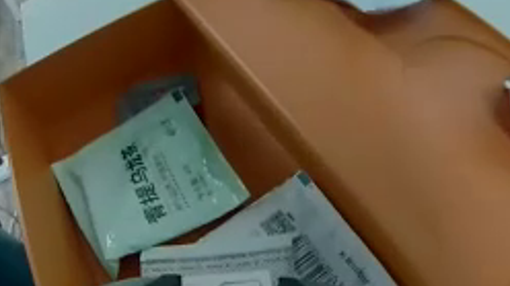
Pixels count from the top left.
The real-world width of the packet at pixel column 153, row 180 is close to 9.2 centimeters.
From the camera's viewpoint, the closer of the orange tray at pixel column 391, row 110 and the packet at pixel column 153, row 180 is the orange tray.
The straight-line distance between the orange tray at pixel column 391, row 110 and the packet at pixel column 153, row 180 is 13.1 centimeters.
